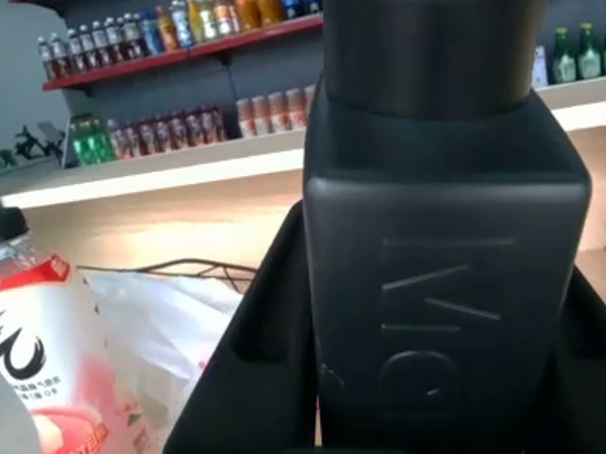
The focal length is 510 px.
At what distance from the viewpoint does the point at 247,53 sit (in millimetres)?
2189

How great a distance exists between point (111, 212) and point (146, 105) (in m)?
1.759

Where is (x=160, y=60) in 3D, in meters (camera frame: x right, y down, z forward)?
(-0.532, -0.631, 2.009)

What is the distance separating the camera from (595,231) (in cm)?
50.7

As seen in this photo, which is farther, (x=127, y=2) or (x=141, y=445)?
(x=127, y=2)

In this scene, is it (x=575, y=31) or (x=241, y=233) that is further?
(x=575, y=31)

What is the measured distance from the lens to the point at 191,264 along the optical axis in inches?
29.49

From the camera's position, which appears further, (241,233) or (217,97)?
(217,97)

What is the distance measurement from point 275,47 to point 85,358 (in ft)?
6.540

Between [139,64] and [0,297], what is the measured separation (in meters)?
1.904

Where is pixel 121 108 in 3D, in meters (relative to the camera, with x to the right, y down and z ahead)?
(-0.807, -0.533, 2.414)

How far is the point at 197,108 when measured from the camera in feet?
7.030

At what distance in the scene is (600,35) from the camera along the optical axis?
5.585 feet

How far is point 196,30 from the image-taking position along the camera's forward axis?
199.5 cm

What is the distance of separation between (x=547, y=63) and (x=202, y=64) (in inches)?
55.33

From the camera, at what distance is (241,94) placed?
227.0cm

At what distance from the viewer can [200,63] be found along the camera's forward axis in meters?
2.253

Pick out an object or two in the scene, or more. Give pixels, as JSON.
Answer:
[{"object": "black bottle", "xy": [444, 258]}]
